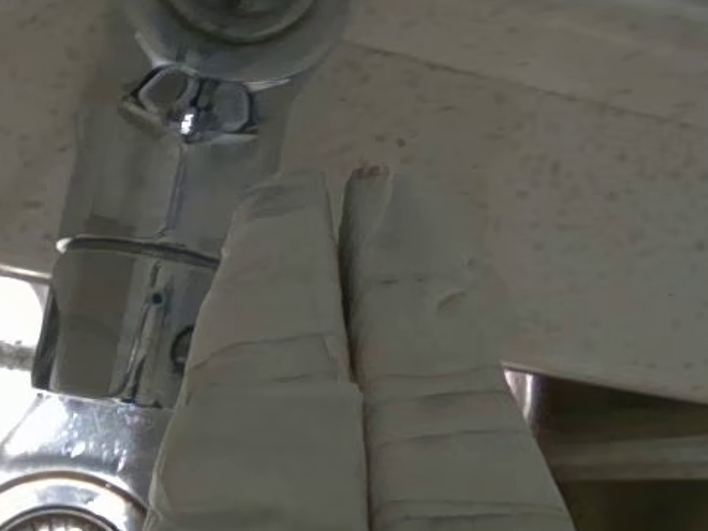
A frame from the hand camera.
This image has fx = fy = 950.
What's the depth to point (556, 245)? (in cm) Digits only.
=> 29.5
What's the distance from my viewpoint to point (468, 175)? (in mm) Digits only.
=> 291
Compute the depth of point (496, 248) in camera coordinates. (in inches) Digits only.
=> 11.4
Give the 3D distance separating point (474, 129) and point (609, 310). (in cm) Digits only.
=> 6.7
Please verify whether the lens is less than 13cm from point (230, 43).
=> no
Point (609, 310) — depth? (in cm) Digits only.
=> 29.8
